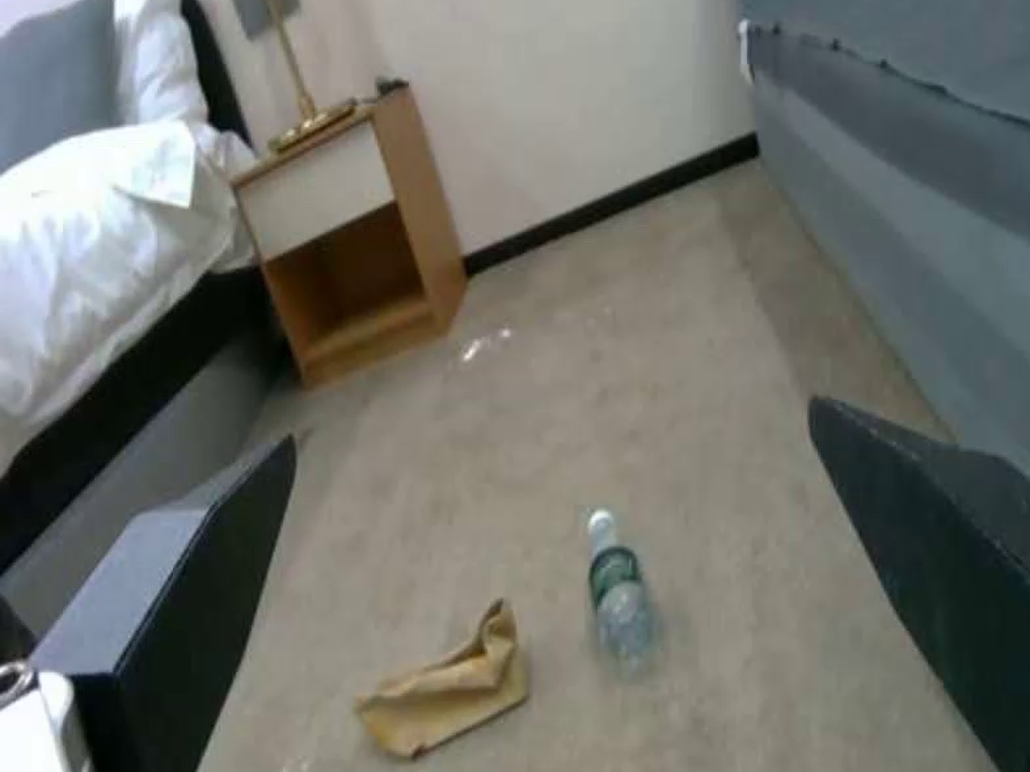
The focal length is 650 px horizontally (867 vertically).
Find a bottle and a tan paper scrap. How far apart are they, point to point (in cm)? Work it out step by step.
Bottle: at (619, 583), depth ≈ 63.2 cm
Tan paper scrap: at (446, 688), depth ≈ 66.0 cm
Offset in the image plane ≈ 19.3 cm
Depth offset = 66.0 - 63.2 = 2.8 cm
Distance = √(offset in the image plane² + depth offset²) = √(19.3² + 2.8²) = 19.5 cm
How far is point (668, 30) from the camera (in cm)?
160.0
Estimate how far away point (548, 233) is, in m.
1.801
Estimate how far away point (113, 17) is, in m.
1.547
